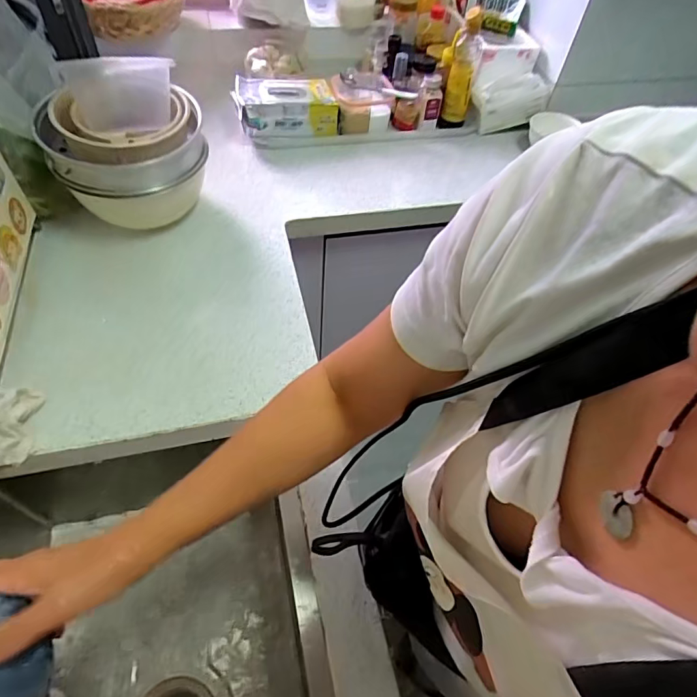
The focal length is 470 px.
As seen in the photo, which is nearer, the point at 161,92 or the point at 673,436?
the point at 673,436

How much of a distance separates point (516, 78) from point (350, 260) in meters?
0.581

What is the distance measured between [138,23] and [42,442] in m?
0.944

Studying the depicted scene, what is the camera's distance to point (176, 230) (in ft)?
2.896

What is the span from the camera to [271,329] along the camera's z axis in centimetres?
75.6

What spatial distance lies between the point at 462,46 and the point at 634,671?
1.141 m

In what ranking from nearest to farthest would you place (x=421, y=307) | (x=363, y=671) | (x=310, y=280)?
(x=421, y=307) → (x=363, y=671) → (x=310, y=280)

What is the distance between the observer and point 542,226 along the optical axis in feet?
0.761

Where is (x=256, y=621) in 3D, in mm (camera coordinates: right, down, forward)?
(-134, 395, 682)

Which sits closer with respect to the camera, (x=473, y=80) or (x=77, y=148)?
(x=77, y=148)

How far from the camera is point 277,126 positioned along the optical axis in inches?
40.60

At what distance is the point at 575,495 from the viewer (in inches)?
9.46

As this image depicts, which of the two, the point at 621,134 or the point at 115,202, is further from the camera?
the point at 115,202

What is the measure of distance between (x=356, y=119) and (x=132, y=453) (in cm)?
84.8

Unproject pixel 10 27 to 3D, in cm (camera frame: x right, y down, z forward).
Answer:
(-57.1, -54.1, 79.6)

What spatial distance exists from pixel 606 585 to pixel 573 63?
46.11 inches

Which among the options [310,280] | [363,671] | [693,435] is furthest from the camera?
[310,280]

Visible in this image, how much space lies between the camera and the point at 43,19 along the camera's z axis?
2.727 ft

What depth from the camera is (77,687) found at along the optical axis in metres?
0.612

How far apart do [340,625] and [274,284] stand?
1.716ft

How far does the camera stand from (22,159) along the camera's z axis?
81.5cm

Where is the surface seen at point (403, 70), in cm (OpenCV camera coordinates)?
(12.7, -63.8, 108.3)

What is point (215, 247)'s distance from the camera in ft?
2.794
